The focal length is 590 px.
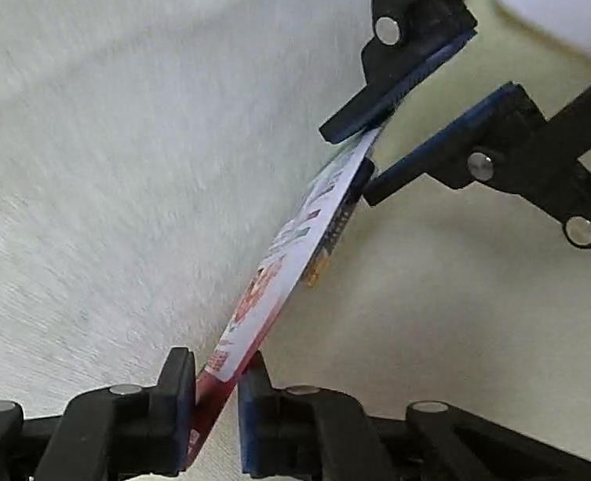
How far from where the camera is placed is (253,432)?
111 millimetres

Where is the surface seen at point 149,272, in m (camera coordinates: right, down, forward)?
(-0.051, 0.011, 0.203)

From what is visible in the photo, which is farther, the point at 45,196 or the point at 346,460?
the point at 45,196

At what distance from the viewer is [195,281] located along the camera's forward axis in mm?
220

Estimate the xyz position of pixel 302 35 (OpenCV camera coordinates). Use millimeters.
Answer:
(4, -76, 212)

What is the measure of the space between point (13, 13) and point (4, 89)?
0.071ft

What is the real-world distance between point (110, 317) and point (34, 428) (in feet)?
0.349

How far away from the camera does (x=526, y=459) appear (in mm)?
84

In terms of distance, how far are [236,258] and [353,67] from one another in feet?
0.304

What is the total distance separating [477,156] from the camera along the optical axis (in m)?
0.151

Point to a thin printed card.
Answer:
(297, 249)

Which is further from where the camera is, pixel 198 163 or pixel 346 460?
pixel 198 163

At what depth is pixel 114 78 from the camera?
16.7cm

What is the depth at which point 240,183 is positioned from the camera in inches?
8.57

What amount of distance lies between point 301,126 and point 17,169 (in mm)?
113

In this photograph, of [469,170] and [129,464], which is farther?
[469,170]

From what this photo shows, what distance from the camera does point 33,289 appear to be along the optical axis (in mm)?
174

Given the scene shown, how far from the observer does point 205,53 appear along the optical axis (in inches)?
7.32
